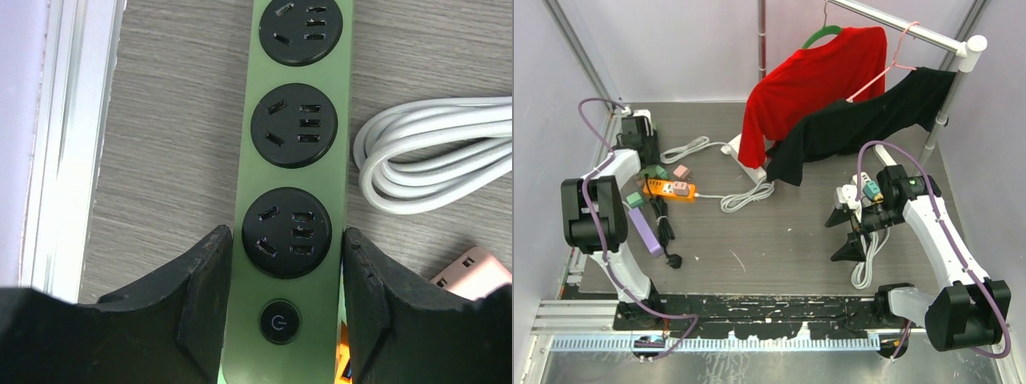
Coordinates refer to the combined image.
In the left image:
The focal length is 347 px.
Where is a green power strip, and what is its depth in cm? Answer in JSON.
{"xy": [293, 177], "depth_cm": 13.6}
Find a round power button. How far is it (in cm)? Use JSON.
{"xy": [275, 322], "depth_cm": 13.1}
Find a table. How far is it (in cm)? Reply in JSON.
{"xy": [159, 145], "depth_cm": 21.9}
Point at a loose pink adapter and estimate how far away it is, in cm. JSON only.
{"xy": [472, 272], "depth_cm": 17.2}
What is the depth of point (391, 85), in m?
0.193
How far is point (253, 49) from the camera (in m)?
0.145
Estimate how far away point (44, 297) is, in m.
0.039
